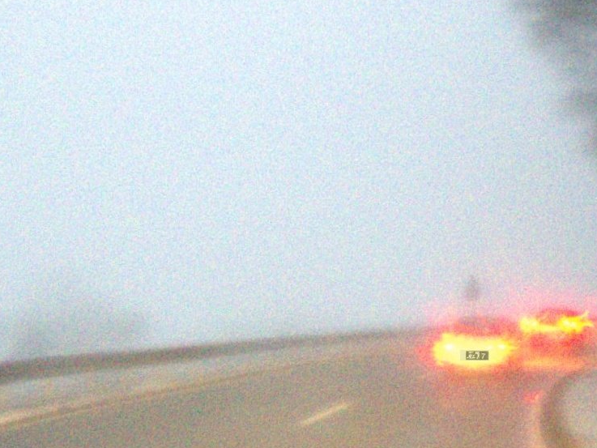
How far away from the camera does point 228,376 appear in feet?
93.6

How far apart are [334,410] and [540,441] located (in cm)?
493

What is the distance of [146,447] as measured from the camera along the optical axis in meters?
14.5

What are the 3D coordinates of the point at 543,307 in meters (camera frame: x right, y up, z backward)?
(7.94, -2.56, -41.91)

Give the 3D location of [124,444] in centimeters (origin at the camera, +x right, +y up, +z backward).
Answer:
(-196, -237, -1474)

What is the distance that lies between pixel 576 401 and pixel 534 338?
1993 centimetres

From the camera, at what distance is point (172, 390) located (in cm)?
2408

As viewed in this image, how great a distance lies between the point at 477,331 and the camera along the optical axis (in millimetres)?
29737

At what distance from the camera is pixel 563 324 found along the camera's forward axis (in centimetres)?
4171

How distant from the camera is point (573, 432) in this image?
664 inches

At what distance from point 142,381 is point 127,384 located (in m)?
0.33

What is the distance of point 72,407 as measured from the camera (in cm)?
1920

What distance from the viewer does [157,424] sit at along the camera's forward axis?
17550mm

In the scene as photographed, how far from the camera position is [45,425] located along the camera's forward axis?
1693 centimetres

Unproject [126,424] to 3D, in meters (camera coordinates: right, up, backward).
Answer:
(-2.25, -2.51, -17.17)
